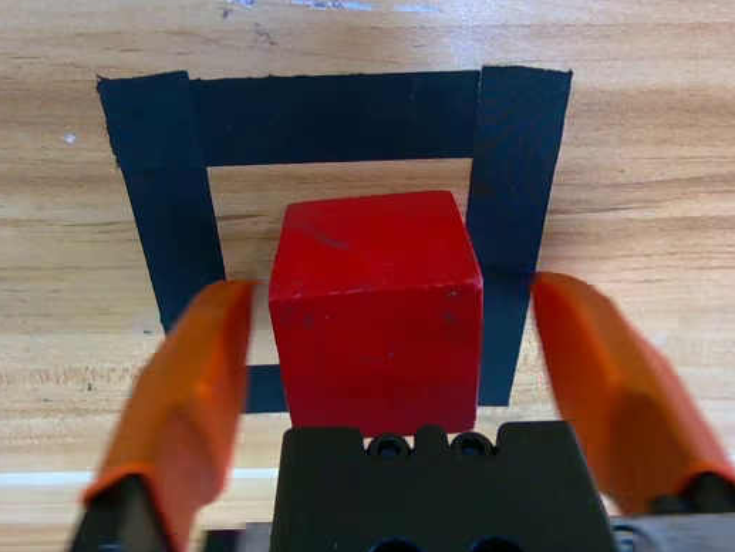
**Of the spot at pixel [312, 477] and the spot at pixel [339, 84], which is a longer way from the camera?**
The spot at pixel [339, 84].

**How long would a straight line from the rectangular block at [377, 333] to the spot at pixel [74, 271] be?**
0.089m.

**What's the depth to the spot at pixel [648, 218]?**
0.141m.

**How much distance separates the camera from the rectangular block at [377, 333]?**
0.105m.

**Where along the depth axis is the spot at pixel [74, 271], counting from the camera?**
0.144m.

